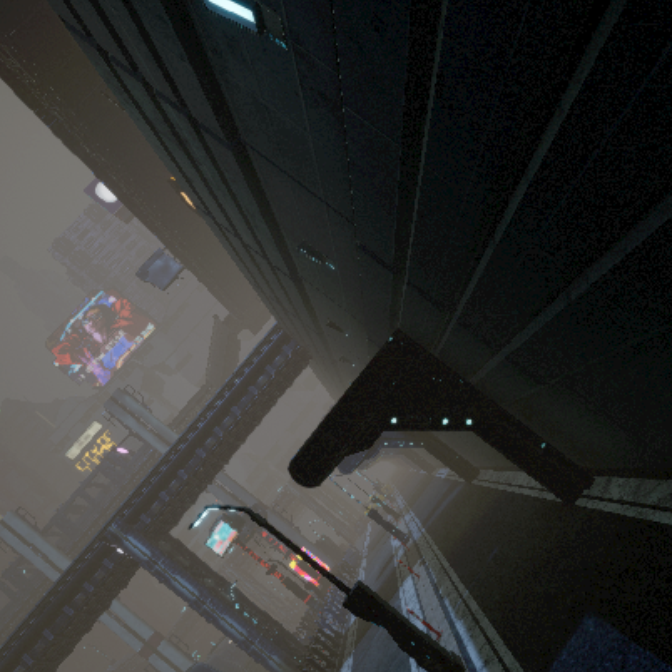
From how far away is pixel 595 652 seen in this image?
5.98m

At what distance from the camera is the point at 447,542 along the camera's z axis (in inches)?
705

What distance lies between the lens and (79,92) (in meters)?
25.2

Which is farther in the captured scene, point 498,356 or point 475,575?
point 475,575

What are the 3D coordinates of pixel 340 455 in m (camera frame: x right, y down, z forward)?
(0.11, 2.33, 10.28)

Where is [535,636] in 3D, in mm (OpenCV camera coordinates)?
(3085, 4650, 7630)

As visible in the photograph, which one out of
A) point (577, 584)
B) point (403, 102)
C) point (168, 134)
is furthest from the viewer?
point (168, 134)

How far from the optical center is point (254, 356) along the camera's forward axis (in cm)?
2812

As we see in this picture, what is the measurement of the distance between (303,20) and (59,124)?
2527 centimetres

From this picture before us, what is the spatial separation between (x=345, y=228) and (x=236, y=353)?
167 feet

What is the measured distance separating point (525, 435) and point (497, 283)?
17.1 ft

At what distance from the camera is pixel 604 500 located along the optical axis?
8745mm

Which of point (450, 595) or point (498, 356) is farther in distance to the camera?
point (450, 595)

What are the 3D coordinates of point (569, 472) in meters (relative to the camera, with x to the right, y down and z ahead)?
(4.57, 2.67, 9.82)

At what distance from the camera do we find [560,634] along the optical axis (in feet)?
23.0

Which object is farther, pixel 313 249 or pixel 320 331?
pixel 320 331

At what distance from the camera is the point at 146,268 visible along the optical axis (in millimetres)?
43401

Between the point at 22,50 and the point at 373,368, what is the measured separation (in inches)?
789

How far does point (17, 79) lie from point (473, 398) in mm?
22977

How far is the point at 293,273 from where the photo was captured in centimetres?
1417

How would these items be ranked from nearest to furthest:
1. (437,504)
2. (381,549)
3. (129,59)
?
(129,59) → (437,504) → (381,549)

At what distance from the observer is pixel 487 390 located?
1002 centimetres

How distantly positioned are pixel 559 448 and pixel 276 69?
883 cm
